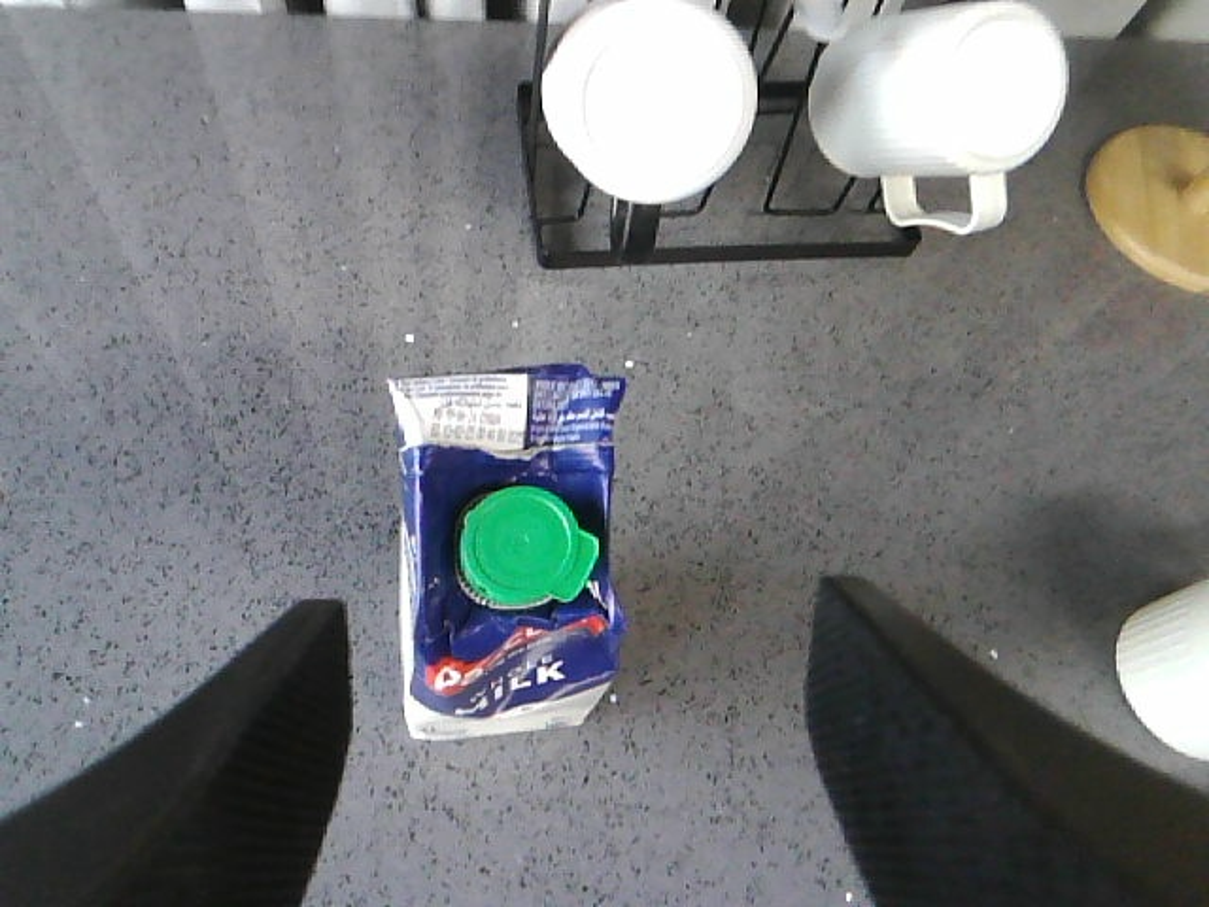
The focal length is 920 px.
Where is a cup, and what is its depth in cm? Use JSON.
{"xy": [951, 89], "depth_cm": 41.2}
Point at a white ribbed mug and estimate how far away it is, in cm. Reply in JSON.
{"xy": [1164, 637], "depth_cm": 42.1}
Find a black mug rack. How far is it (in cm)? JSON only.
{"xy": [783, 206], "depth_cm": 55.4}
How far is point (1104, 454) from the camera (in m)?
0.514
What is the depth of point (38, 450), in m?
0.436
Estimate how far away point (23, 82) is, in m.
0.526
